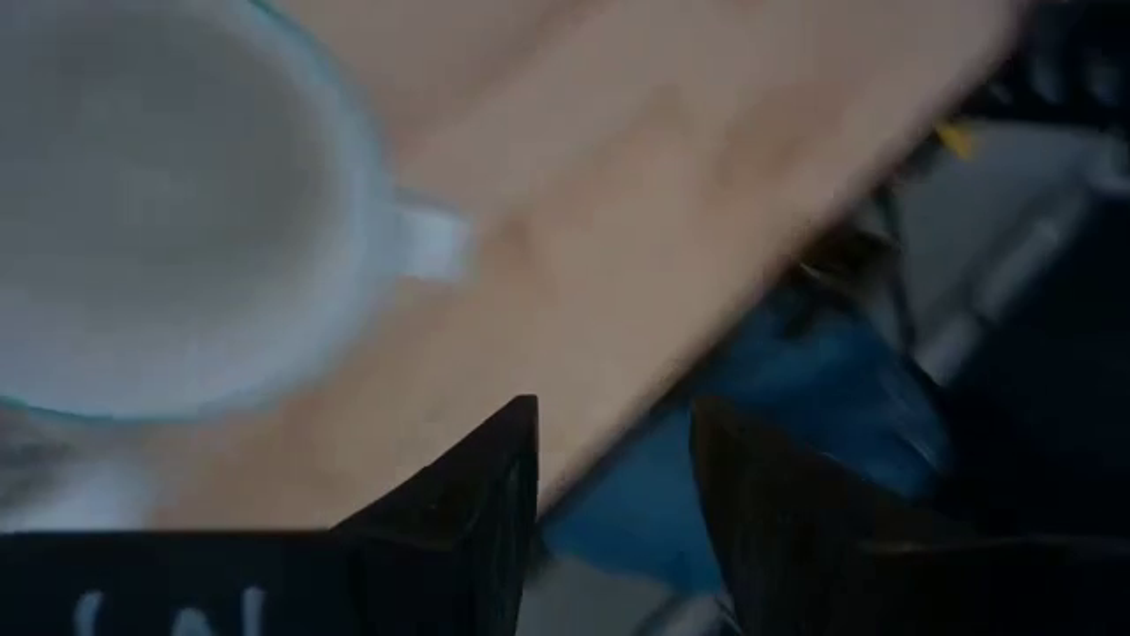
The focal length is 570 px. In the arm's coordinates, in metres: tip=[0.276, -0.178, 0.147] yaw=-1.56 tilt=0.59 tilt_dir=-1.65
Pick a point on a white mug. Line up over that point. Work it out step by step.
White mug: at (214, 232)
Spot straight below the gripper: (378, 245)
Offset right in the image ~ -0.056 m
Offset up in the image ~ 0.013 m
Image right, in the arm's axes = (cos(yaw), sin(yaw)) = (cos(-1.56), sin(-1.56)) = (0.011, -1.000)
Image up, in the arm's axes = (-sin(yaw), cos(yaw)) = (1.000, 0.011)
Move = offset right * image right + offset up * image up = -0.056 * (0.011, -1.000) + 0.013 * (1.000, 0.011) = (0.012, 0.056) m
Goal = tip + move = (0.276, -0.178) + (0.012, 0.056) = (0.288, -0.122) m
Length of the move = sqrt(0.012**2 + 0.056**2) = 0.057 m
Lined up to begin with (within 0.02 m)? 0.057 >= 0.02, so no
